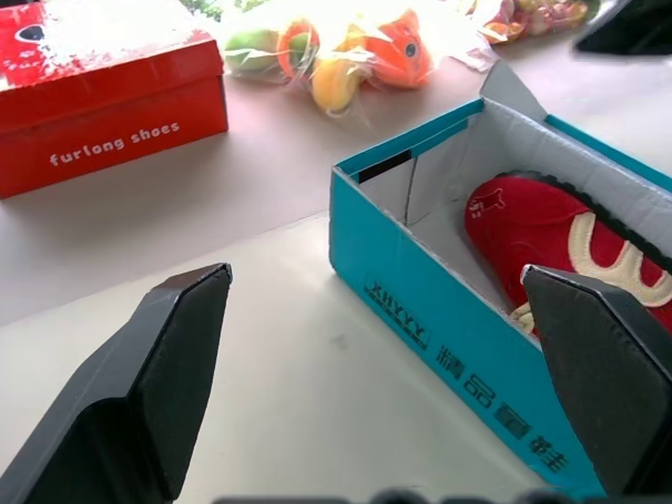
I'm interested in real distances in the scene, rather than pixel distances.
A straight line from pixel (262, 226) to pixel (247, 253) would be 2.7 centimeters long.
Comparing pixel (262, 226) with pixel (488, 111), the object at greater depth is pixel (262, 226).
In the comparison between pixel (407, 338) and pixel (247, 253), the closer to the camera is pixel (407, 338).
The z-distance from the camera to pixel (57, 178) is 35.6 centimeters.
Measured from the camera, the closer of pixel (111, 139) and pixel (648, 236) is pixel (648, 236).
